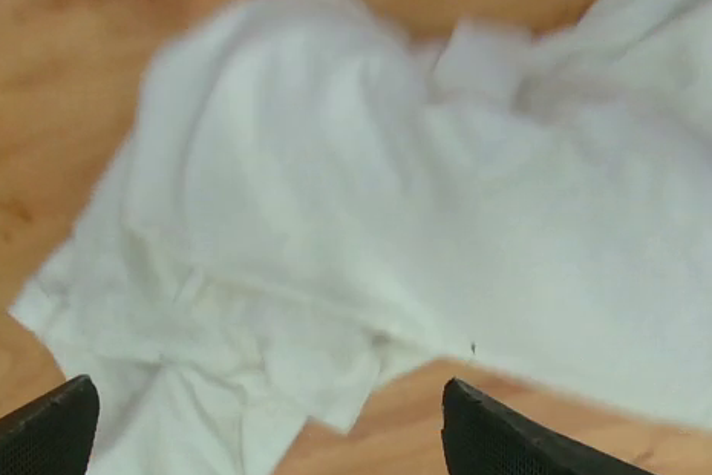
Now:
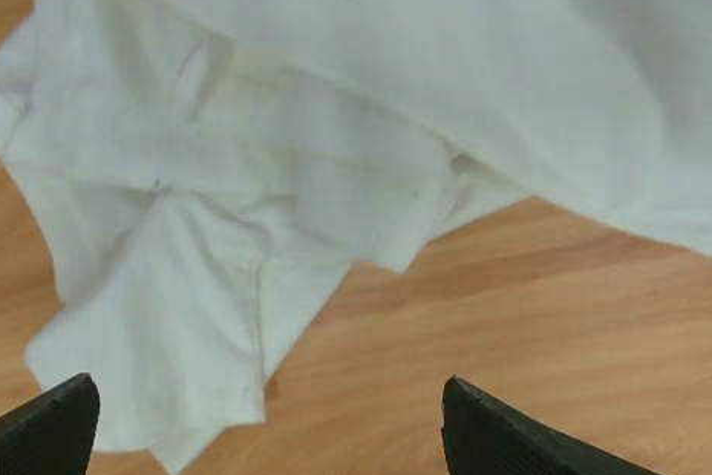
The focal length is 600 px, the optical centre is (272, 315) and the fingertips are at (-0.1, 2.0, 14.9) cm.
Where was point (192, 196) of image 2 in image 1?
[187, 366]
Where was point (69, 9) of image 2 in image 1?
[99, 236]
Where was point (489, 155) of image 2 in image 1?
[397, 330]
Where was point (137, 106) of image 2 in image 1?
[147, 303]
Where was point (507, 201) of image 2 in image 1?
[419, 362]
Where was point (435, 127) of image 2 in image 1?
[356, 318]
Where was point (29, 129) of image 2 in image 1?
[66, 319]
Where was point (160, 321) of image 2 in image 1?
[165, 459]
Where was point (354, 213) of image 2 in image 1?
[306, 375]
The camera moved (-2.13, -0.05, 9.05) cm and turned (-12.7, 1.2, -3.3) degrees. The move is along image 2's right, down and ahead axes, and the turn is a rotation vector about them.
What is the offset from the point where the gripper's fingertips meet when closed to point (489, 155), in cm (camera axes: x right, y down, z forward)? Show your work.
Same point in image 1: (397, 330)
Lens distortion: small
With the camera's turn undone = (397, 330) rotated by (12.7, -1.2, 3.3) degrees = (389, 203)
Shift in x = 389 - 489 = -100 px
Pixels from centre = 389 - 272 = 117 px
Depth = (focal length × move right - pixels from centre × move ahead) / shift = (600 × (-2.13) - 117 × 9.05) / (-100) = (-1278 - 1058.85) / (-100) = -2336.85 / (-100) = 23.4 cm
Right of the camera = (x - centre x) × depth / focal length = (489 - 272) × 23.4 / 600 = 8.5 cm
Down from the camera = (y - centre y) × depth / focal length = (155 - 315) × 23.4 / 600 = -6.2 cm
Offset = (right, down, depth) - fingertips = (8.5, -6.2, 23.4) - (-0.1, 2.0, 14.9) = (8.6, -8.2, 8.5) cm
If I closed now, would that point be between the fingertips? no
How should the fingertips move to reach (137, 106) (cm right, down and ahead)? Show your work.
Same point in image 1: (147, 303)
Lens distortion: small
With the camera's turn undone = (147, 303) rotated by (12.7, -1.2, 3.3) degrees = (135, 159)
Shift in y = 159 - 106 = 53 px
Pixels from centre = 159 - 315 = -156 px
Depth = (focal length × move down - pixels from centre × move ahead) / shift = (600 × (-0.05) - (-156) × 9.05) / 53 = (-30 - (-1411.8)) / 53 = 1381.8 / 53 = 26.1 cm
Right of the camera = (x - centre x) × depth / focal length = (137 - 272) × 26.1 / 600 = -5.9 cm
Down from the camera = (y - centre y) × depth / focal length = (106 - 315) × 26.1 / 600 = -9.1 cm
Offset = (right, down, depth) - fingertips = (-5.9, -9.1, 26.1) - (-0.1, 2.0, 14.9) = (-5.8, -11.1, 11.2) cm
If I closed now, would that point be between the fingertips? no
